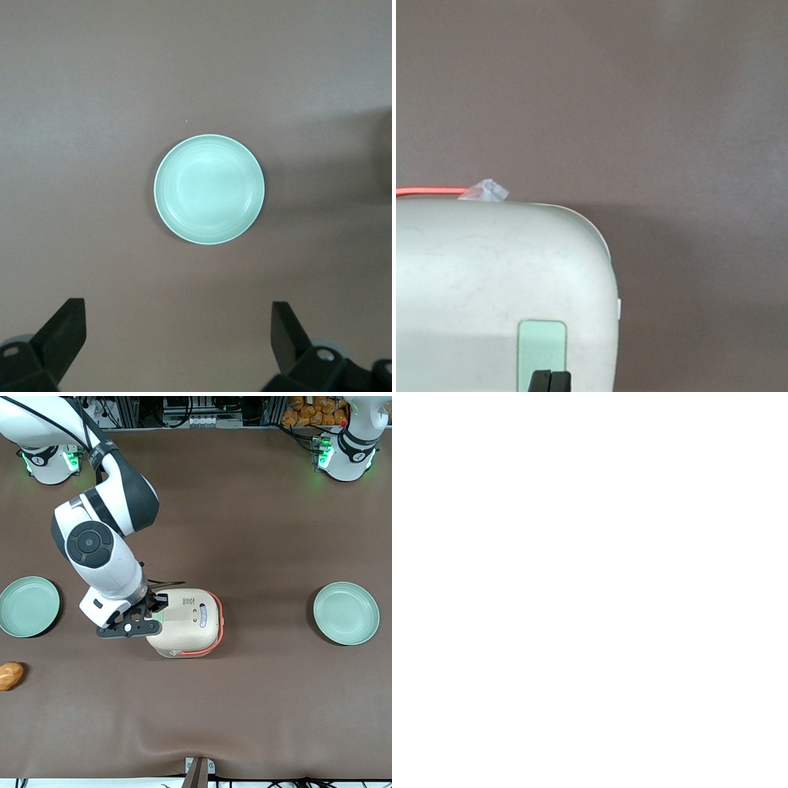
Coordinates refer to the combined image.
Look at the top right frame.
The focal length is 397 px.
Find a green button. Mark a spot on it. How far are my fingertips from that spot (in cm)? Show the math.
Where the fingertips would meet: pixel (555, 382), depth ~ 15.5 cm
Green button: pixel (540, 354), depth ~ 21.1 cm
Ahead = object depth - fingertip depth = 21.1 - 15.5 = 5.6 cm
Right of the fingertips ~ -1.2 cm
Down from the fingertips ~ 0.4 cm
Distance = sqrt(ahead**2 + right**2 + down**2) = sqrt(5.6**2 + (-1.2)**2 + 0.4**2) = 5.7 cm
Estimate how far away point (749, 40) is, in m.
0.355
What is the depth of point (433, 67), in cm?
38.1
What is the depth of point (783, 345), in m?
0.384
